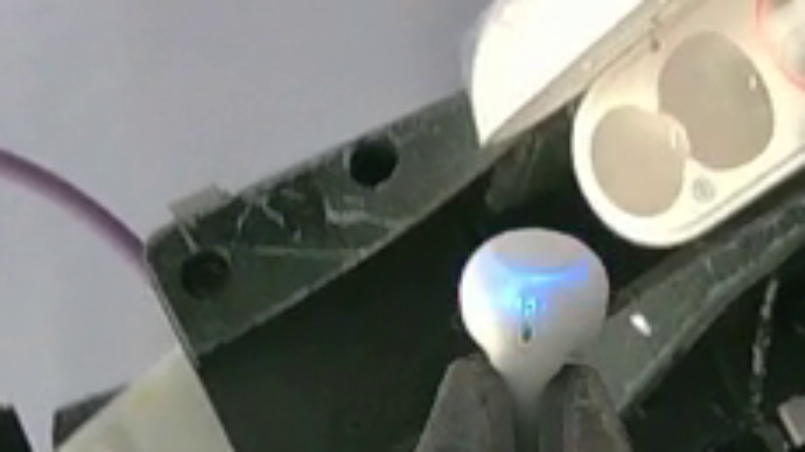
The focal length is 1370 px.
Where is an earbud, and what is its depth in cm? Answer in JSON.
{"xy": [533, 285], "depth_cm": 13.9}
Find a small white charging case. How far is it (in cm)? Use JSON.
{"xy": [635, 19], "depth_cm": 15.0}
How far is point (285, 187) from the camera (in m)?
0.212
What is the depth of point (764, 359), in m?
0.212
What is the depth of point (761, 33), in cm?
15.3
